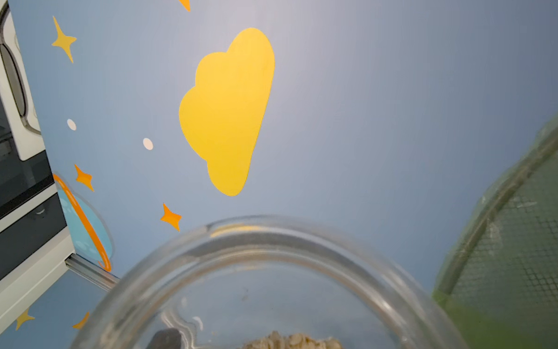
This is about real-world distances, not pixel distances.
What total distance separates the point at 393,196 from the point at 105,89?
485 millimetres

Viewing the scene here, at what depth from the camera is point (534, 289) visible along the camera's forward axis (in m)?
0.193

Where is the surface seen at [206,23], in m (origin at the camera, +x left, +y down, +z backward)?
(0.095, -0.179, -0.409)

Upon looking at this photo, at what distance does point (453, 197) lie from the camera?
0.412 m

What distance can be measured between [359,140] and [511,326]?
0.842ft

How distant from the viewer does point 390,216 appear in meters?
0.454

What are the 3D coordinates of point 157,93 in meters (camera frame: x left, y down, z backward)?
(0.193, -0.118, -0.487)

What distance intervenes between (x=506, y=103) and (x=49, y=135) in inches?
30.47

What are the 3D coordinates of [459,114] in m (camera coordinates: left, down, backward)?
(-0.194, -0.059, -0.364)

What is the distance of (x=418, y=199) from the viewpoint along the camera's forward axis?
429 mm

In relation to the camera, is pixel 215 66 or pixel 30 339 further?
pixel 30 339

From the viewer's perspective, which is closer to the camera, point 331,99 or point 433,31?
point 433,31

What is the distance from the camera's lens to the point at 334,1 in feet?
1.149

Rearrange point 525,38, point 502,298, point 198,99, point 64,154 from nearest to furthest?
1. point 502,298
2. point 525,38
3. point 198,99
4. point 64,154

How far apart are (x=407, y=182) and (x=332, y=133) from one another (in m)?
0.113

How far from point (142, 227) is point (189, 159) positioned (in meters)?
0.240

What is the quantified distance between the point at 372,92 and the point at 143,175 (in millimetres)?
430

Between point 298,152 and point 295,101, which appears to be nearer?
point 295,101

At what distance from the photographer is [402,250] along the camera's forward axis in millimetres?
477

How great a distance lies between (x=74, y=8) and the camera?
46.8cm

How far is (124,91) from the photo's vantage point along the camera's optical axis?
0.509 meters

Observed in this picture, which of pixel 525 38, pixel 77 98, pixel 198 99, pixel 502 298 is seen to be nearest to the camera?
pixel 502 298

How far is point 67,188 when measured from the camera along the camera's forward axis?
69.5 centimetres
